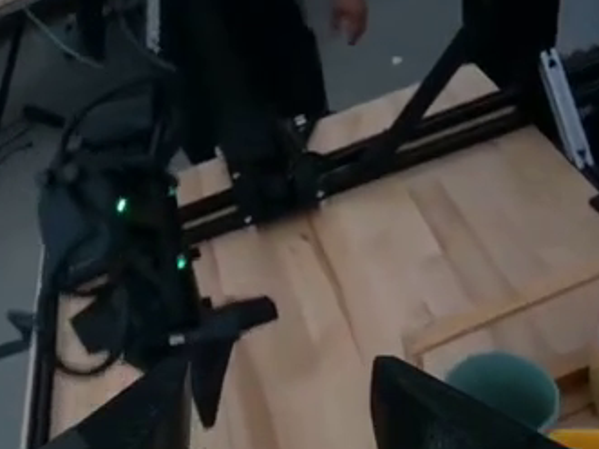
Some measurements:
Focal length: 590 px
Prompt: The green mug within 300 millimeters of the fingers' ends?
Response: no

